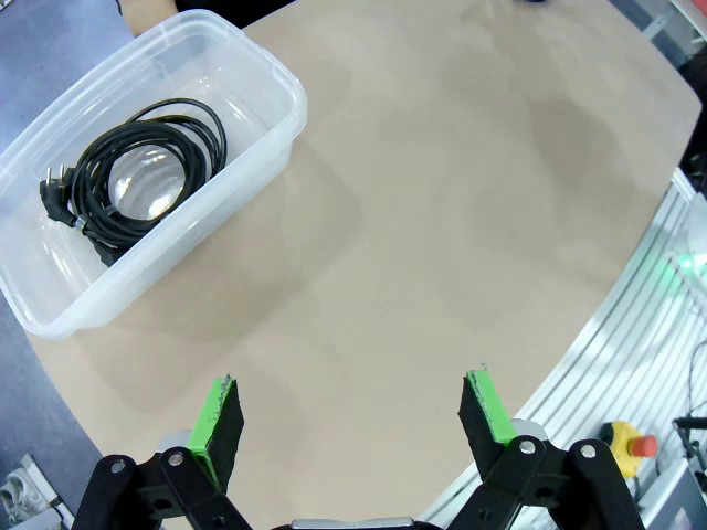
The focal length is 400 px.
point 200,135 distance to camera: 40.7 cm
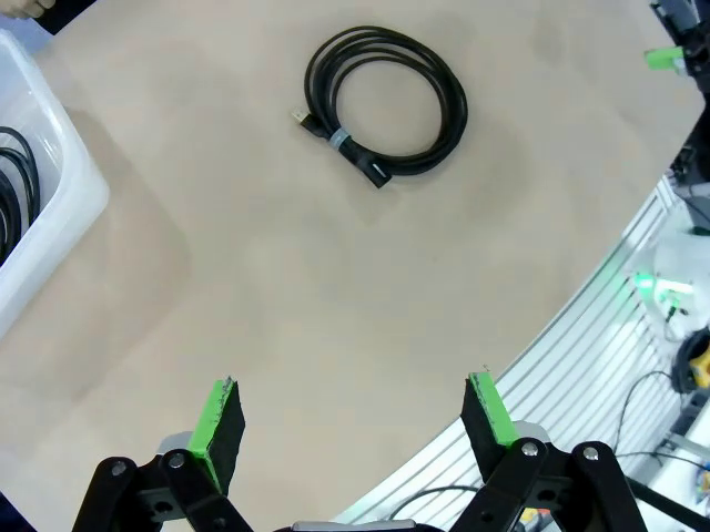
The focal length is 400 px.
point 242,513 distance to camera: 35.0 cm
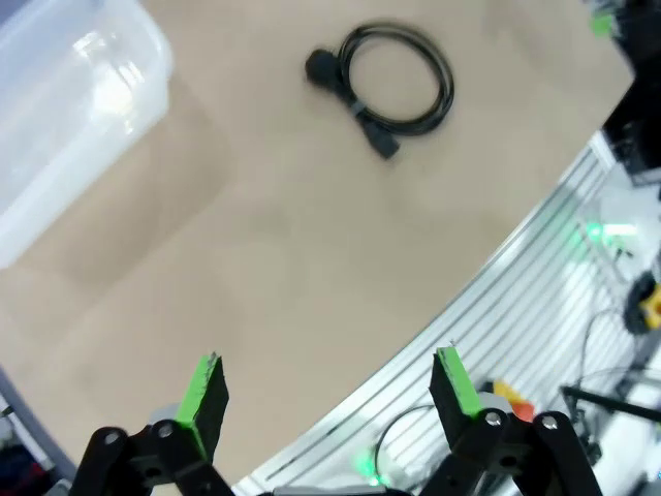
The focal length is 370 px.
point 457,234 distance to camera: 44.2 cm
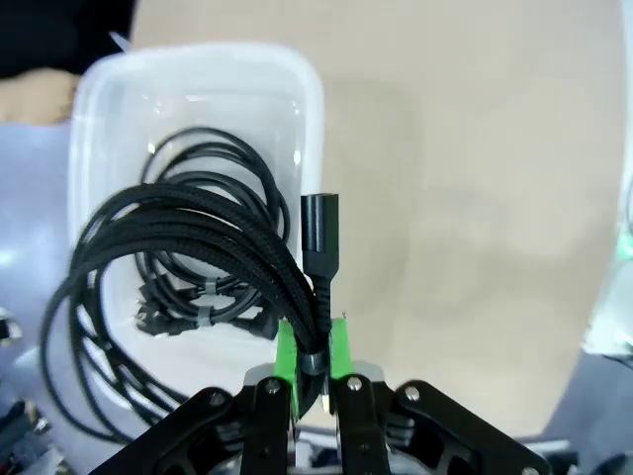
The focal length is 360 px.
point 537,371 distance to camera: 37.5 cm
